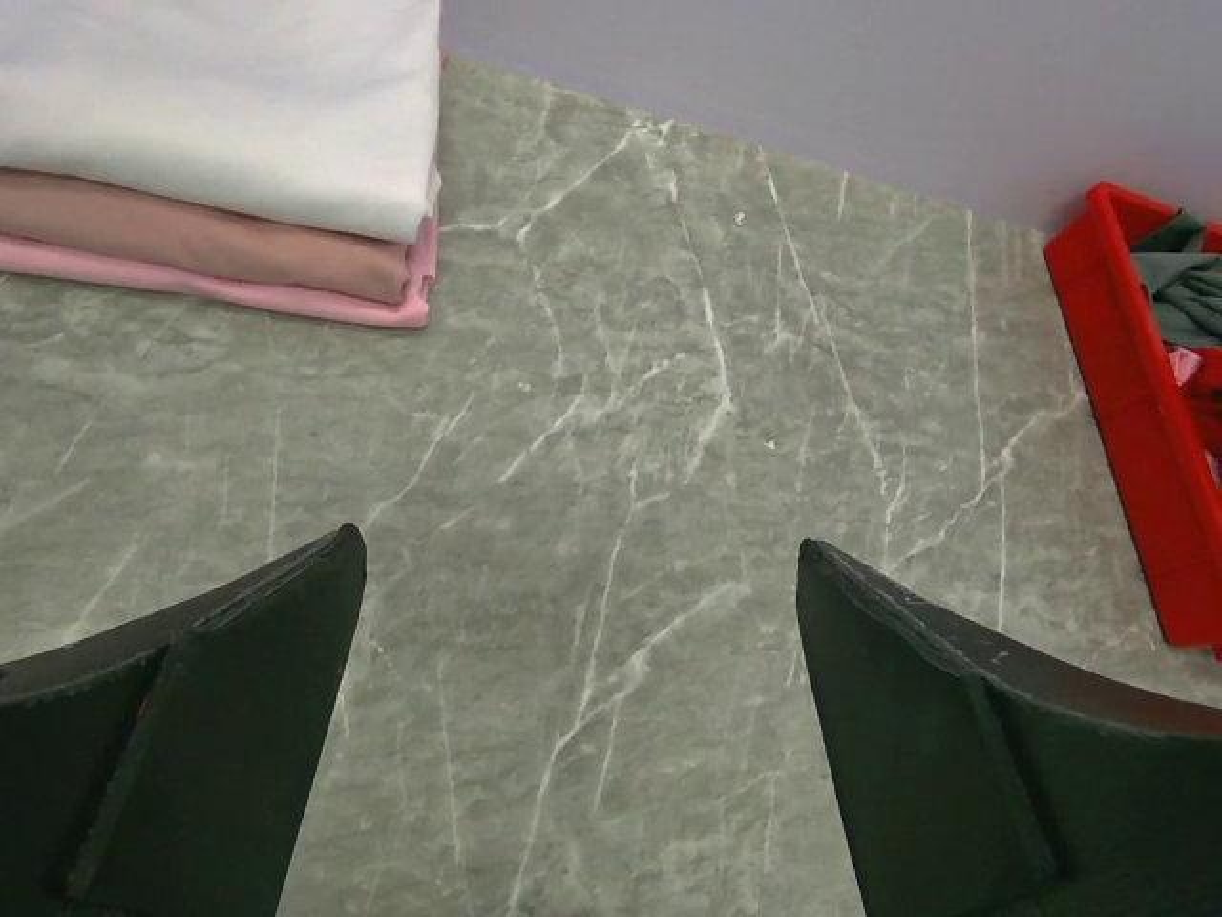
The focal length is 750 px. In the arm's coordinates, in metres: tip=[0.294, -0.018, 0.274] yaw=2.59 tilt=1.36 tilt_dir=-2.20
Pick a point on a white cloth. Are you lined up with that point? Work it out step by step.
White cloth: at (277, 109)
Where the gripper would land if lowered vertically: (401, 717)
Offset right in the image ≈ -0.116 m
Offset up in the image ≈ 0.289 m
Image right, in the arm's axes = (cos(yaw), sin(yaw)) = (cos(2.59), sin(2.59)) = (-0.852, 0.524)
Image up, in the arm's axes = (-sin(yaw), cos(yaw)) = (-0.524, -0.852)
Move = offset right * image right + offset up * image up = -0.116 * (-0.852, 0.524) + 0.289 * (-0.524, -0.852) = (-0.053, -0.307) m
Target = tip + move = (0.294, -0.018) + (-0.053, -0.307) = (0.241, -0.325) m
Distance to move = sqrt((-0.053)^2 + (-0.307)^2) = 0.312 m
Lined up (within 0.02 m)? 0.312 >= 0.02, so no
